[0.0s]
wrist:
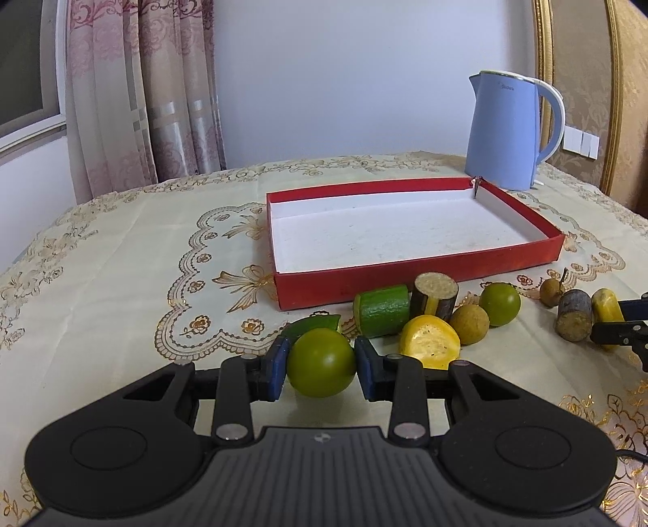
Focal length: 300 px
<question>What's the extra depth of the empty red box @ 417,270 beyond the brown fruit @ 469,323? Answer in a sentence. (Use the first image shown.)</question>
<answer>The extra depth of the empty red box @ 417,270 over the brown fruit @ 469,323 is 1.7 in.</answer>
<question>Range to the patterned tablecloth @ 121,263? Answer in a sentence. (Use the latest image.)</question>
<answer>The depth at the patterned tablecloth @ 121,263 is 12.0 in.</answer>
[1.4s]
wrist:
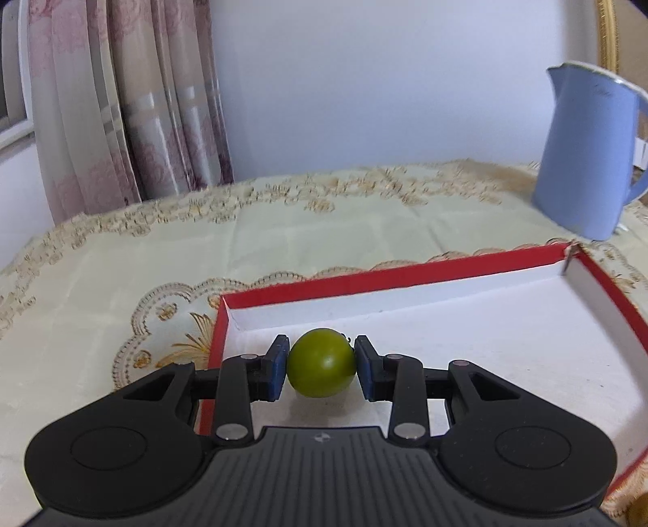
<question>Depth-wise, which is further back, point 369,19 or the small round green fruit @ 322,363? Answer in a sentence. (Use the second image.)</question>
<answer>Comparing the small round green fruit @ 322,363 and point 369,19, the more distant object is point 369,19.</answer>
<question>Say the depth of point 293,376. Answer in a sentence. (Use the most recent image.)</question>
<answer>Point 293,376 appears at a camera distance of 5.1 in.</answer>
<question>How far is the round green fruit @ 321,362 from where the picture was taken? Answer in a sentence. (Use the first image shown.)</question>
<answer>From where the picture was taken, the round green fruit @ 321,362 is about 5.0 in away.</answer>
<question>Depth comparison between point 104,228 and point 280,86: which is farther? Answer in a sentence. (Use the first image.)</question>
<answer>Of the pair point 104,228 and point 280,86, the one farther out is point 280,86.</answer>
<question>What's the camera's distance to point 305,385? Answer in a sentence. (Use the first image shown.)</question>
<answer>Judging by eye, point 305,385 is 5.0 in from the camera.</answer>
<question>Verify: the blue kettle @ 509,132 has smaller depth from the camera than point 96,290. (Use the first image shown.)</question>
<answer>Nope</answer>
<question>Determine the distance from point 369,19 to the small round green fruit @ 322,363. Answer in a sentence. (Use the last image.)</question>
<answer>Measured point to point, point 369,19 and the small round green fruit @ 322,363 are 41.3 in apart.</answer>
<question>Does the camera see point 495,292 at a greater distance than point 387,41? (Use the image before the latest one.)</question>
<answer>Nope</answer>
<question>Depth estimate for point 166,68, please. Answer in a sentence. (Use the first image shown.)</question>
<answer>Point 166,68 is at a depth of 26.2 in.</answer>
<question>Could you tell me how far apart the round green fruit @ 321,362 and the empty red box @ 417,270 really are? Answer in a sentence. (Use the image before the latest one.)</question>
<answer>The round green fruit @ 321,362 and the empty red box @ 417,270 sit about 5.4 in from each other.</answer>
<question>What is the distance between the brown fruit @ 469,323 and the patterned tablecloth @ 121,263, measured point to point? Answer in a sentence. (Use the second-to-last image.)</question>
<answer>The Euclidean distance from the brown fruit @ 469,323 to the patterned tablecloth @ 121,263 measures 14.2 in.</answer>
